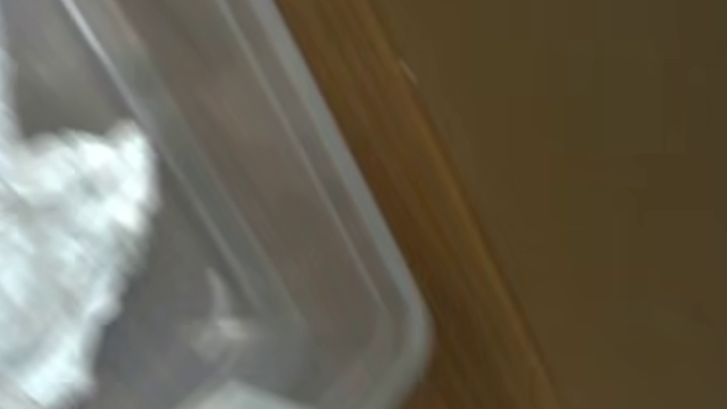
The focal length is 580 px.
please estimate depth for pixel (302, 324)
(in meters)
0.299 m
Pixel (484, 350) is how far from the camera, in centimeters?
39.8 cm
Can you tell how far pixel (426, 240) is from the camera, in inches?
14.8 in
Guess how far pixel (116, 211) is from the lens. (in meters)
0.236 m
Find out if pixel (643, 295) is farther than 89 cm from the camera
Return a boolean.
false
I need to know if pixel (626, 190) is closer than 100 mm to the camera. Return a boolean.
false
